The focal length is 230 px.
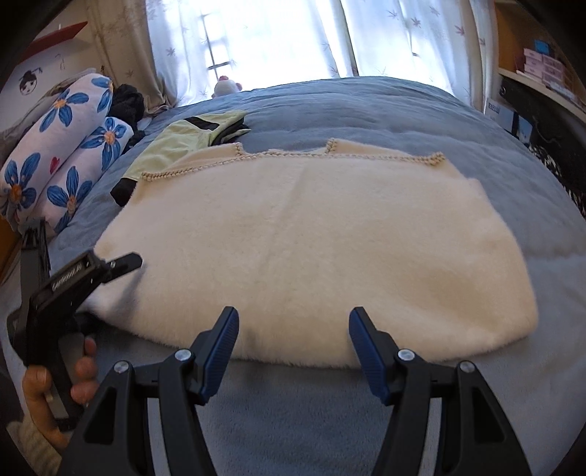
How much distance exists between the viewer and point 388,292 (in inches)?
6.18

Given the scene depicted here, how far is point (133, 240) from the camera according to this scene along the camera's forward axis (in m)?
0.252

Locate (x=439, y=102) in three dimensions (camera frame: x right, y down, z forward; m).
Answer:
(0.515, -0.532, 0.534)

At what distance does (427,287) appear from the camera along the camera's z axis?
0.527 feet

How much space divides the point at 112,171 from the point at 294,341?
2.839ft

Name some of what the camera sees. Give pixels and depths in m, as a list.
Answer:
- cream fluffy garment (311, 242): 0.188 m
- blue-grey bed cover (366, 110): 0.482 m

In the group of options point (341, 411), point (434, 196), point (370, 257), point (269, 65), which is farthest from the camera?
point (269, 65)

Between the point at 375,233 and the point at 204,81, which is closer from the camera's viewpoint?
the point at 375,233

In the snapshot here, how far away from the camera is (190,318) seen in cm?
16.1

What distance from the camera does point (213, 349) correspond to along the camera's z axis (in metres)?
0.081

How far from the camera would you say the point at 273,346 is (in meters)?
0.150

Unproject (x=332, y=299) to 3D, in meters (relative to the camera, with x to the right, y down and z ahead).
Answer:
(0.027, 0.033, 0.155)

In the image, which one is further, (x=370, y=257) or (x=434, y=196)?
(x=434, y=196)

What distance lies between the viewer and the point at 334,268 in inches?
6.68

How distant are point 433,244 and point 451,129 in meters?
0.454

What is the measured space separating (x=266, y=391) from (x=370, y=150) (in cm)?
34.8

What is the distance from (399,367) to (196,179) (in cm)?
33.1

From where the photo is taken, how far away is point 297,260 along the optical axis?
0.177 meters
